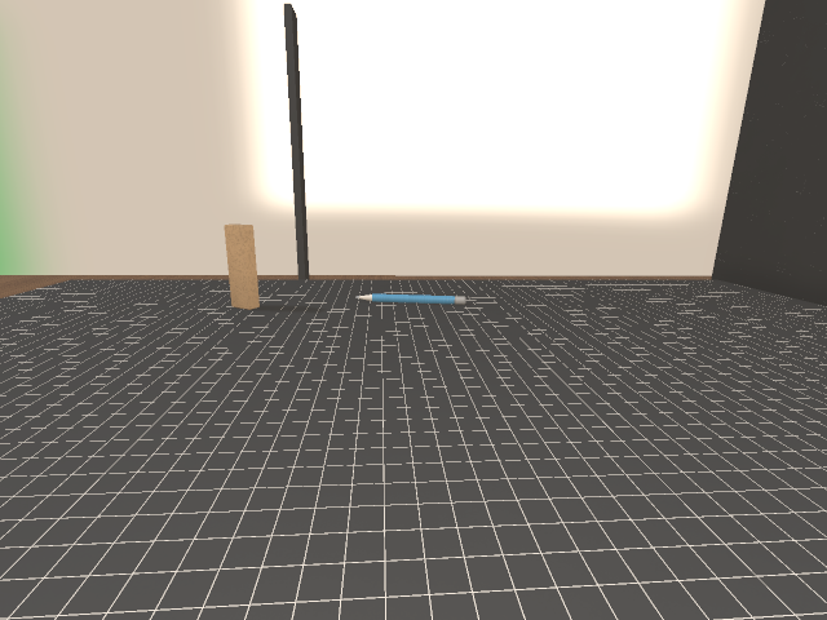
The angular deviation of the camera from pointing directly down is 75 degrees.
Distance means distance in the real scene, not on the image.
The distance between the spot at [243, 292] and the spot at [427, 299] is 182 mm.
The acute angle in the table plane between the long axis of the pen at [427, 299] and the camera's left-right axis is 4 degrees.
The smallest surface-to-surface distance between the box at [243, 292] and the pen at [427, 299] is 96 mm.
